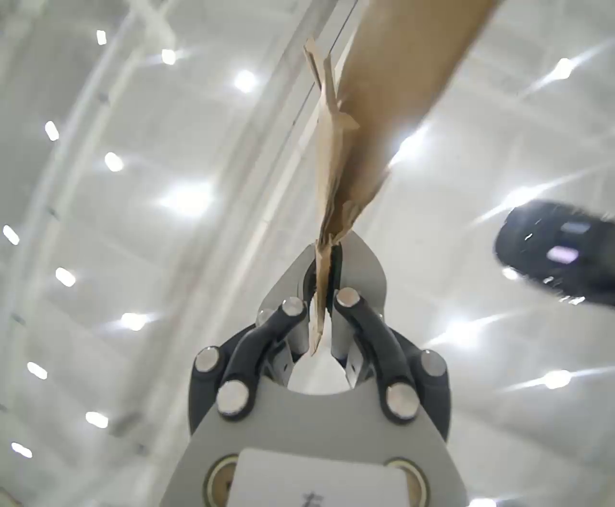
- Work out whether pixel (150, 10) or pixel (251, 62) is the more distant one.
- pixel (251, 62)
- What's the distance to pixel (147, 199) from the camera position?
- approx. 3.66 meters
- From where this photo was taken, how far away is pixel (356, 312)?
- approx. 0.08 meters
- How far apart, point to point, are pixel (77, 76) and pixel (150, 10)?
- approx. 1.40 meters
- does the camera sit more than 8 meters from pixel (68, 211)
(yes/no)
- no
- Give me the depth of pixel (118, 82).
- approx. 3.19 meters
